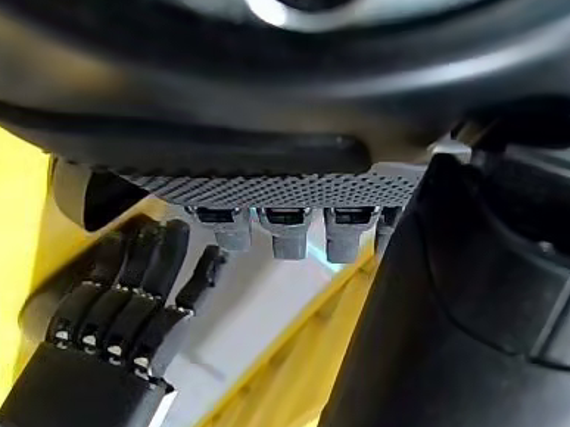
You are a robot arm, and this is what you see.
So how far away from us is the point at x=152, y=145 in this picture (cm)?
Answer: Roughly 6.2 centimetres.
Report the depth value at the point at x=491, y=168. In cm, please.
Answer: Roughly 5.2 centimetres.
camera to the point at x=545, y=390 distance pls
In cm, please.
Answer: Roughly 5.0 centimetres.
